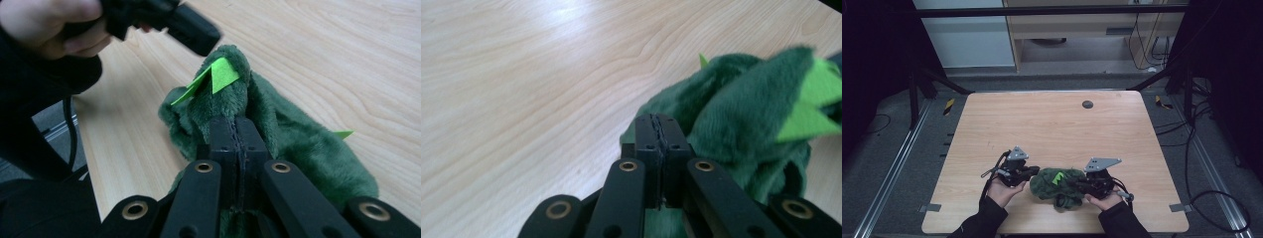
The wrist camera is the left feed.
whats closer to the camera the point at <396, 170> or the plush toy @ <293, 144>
the plush toy @ <293, 144>

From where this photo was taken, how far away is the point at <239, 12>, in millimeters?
353 mm

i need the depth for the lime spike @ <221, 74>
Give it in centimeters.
12 cm

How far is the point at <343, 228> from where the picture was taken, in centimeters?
5 cm

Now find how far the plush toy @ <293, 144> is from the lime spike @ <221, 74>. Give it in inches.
2 in

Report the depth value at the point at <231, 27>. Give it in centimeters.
33 cm

